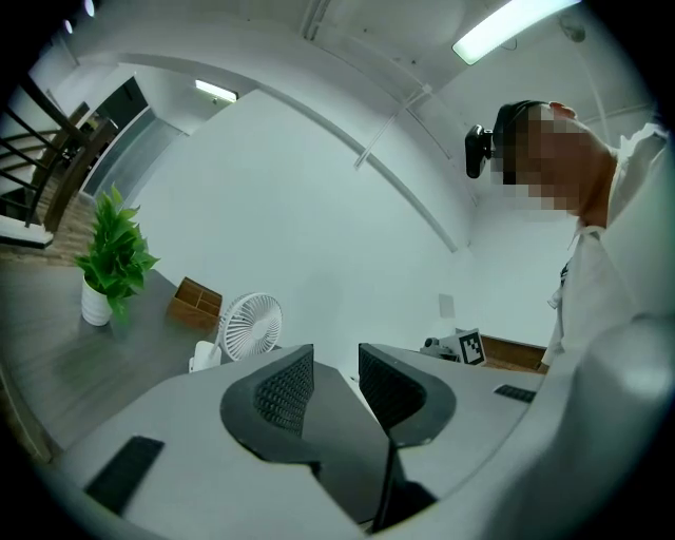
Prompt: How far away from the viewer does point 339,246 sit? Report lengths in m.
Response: approx. 0.967 metres

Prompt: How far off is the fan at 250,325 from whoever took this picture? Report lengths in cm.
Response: approx. 27.6 centimetres

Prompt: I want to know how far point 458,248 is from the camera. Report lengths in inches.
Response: approx. 54.5 inches

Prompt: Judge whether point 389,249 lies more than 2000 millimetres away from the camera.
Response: no

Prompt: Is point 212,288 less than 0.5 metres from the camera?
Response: no

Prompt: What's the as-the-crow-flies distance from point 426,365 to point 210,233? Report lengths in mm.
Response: approx. 975 millimetres

